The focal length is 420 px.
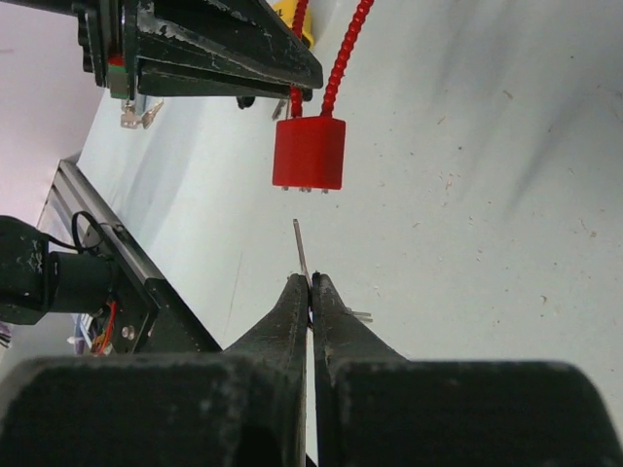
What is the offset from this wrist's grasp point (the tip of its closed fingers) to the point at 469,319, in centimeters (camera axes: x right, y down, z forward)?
(8.0, 2.6, 6.2)

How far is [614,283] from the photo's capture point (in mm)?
175

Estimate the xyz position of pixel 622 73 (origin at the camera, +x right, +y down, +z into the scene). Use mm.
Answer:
(140, -72, 186)

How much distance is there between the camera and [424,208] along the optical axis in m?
0.24

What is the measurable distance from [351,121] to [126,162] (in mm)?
335

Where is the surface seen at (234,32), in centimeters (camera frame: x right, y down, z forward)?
(-3.3, -8.6, 17.8)

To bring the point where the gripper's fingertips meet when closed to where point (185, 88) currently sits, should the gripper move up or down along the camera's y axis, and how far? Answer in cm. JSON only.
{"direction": "up", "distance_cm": 8.4}

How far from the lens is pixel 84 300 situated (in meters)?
0.42

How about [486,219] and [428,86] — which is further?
[428,86]

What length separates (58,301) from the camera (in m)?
0.40

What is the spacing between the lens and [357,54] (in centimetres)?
29.2

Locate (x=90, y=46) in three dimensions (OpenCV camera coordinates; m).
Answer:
(-0.086, -0.073, 0.161)

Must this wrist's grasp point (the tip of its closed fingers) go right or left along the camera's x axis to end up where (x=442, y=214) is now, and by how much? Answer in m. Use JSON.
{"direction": "right", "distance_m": 0.072}

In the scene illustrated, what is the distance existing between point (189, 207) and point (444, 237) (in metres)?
0.26

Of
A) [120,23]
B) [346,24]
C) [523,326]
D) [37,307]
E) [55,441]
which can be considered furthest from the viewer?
[37,307]

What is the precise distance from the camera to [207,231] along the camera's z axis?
0.37m

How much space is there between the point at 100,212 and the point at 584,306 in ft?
1.72

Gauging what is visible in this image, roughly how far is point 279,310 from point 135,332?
346 millimetres

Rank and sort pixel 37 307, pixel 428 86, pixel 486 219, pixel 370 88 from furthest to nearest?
pixel 37 307 > pixel 370 88 > pixel 428 86 > pixel 486 219

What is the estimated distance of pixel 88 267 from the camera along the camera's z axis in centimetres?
42.6

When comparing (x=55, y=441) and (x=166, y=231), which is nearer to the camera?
(x=55, y=441)

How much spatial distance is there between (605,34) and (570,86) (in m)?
0.03

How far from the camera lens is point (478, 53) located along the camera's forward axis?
0.23 meters

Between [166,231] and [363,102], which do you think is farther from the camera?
[166,231]

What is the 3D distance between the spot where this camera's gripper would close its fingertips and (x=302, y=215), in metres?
0.15

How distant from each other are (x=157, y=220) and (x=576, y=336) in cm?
37.9

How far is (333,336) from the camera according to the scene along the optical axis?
8.9 cm
